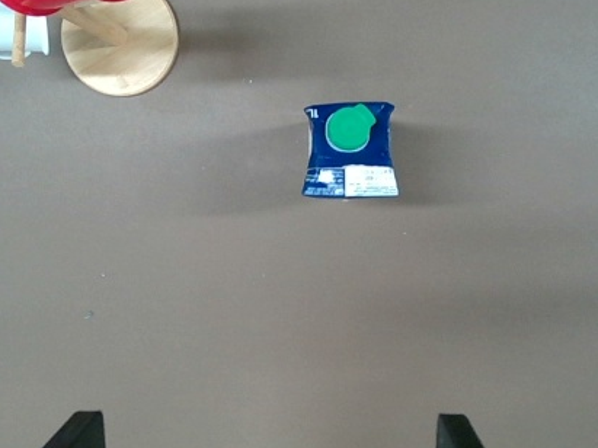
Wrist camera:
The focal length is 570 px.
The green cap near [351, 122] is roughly 3.1 centimetres across.
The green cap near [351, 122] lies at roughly 41.6 centimetres from the camera.
